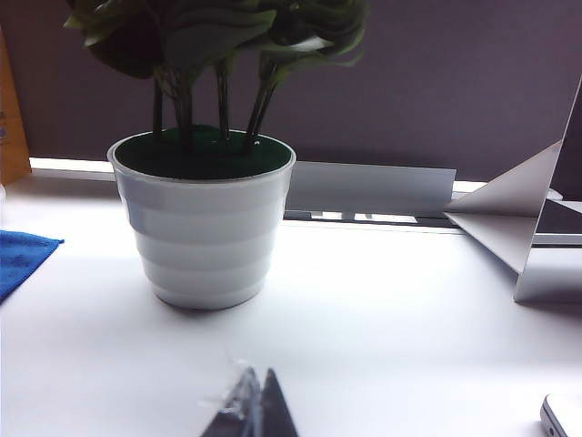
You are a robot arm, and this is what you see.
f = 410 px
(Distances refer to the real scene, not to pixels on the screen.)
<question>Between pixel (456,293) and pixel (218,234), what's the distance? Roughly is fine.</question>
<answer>roughly 26 cm</answer>
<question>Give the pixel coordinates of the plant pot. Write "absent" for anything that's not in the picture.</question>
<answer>(202,228)</answer>
